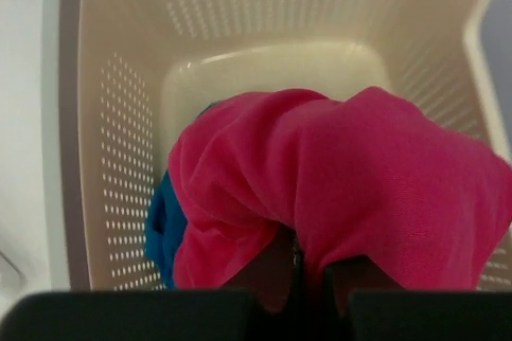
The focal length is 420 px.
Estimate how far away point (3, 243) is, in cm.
37.2
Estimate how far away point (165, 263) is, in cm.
30.6
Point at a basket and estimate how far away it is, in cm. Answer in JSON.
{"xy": [182, 7], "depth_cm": 33.3}
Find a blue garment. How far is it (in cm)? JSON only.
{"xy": [166, 219], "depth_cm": 31.3}
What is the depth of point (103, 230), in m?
0.25
